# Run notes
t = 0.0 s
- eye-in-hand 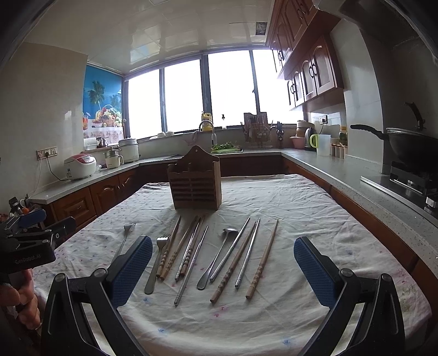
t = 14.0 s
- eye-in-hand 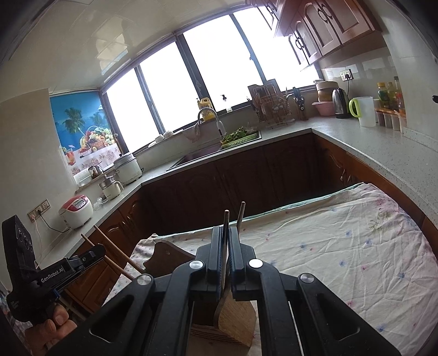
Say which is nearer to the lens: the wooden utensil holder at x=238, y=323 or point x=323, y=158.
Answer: the wooden utensil holder at x=238, y=323
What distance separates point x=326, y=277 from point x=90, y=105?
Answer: ~264.4 centimeters
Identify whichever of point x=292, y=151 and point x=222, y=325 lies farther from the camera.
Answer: point x=292, y=151
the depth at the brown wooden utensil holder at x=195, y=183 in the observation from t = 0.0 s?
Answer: ~47.9 centimeters
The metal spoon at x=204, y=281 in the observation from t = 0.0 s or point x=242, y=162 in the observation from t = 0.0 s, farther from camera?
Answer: point x=242, y=162 in the observation from t = 0.0 s
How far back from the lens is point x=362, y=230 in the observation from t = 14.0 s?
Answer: ~25.7 centimeters
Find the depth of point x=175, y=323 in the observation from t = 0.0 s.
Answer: ~15.3 centimeters
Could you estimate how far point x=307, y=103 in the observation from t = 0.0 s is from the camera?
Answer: ~128.6 centimeters
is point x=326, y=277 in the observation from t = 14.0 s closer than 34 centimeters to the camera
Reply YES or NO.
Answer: YES
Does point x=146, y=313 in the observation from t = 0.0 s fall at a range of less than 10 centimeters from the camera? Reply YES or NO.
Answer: NO
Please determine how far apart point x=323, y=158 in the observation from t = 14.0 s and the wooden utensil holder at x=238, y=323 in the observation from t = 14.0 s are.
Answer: ~101.4 centimeters
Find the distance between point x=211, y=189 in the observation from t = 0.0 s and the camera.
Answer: ~47.6 centimeters
